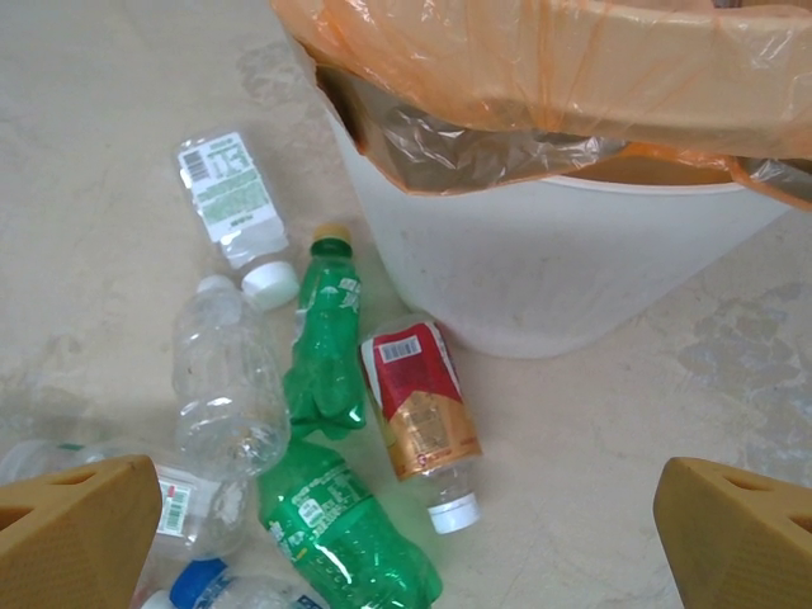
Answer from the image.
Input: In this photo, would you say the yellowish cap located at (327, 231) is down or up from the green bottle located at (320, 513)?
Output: Up
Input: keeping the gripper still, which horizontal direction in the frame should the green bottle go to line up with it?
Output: Right
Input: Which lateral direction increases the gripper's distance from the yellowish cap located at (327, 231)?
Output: Right
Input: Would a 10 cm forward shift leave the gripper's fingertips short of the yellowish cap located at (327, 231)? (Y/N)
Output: Y
